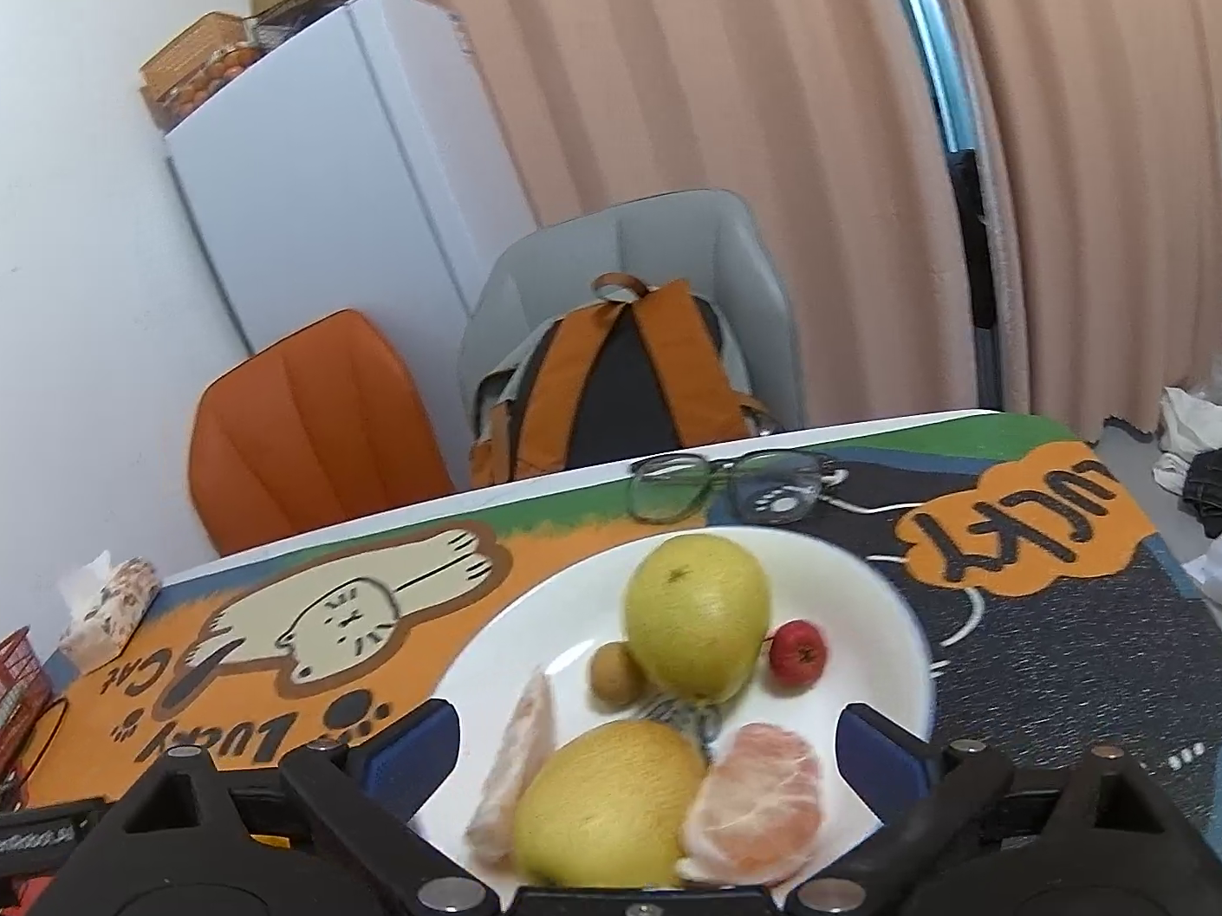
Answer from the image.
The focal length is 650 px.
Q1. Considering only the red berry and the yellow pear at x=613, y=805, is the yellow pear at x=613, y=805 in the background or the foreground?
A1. the foreground

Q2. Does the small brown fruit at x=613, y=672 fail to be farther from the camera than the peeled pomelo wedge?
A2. no

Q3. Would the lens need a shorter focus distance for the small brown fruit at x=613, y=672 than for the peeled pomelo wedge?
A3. no

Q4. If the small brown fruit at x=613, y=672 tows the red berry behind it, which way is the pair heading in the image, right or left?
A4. left

